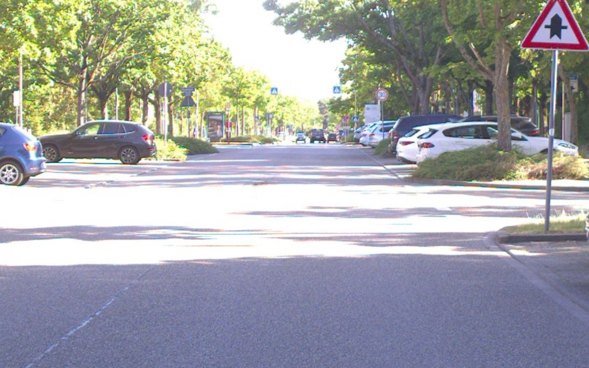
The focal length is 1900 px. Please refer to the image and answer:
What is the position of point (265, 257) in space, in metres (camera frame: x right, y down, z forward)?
(-0.32, 0.81, 21.21)

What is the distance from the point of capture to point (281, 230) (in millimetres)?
25819

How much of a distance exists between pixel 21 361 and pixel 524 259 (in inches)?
387

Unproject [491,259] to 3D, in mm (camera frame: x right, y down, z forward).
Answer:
(2170, 824, 20986)

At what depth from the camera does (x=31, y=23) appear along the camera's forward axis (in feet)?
200

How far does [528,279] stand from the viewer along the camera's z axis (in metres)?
18.6

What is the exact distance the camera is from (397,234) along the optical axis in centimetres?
2516

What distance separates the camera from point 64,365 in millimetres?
11754

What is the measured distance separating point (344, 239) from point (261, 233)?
1.75 m

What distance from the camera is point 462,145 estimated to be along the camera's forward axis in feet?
165

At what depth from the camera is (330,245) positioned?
23.0 metres

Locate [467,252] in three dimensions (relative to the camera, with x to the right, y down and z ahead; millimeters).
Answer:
(1996, 793, 22037)

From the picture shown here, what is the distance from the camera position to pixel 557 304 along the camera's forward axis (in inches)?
634

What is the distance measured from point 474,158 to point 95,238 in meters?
24.0

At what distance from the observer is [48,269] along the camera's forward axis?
19.3m
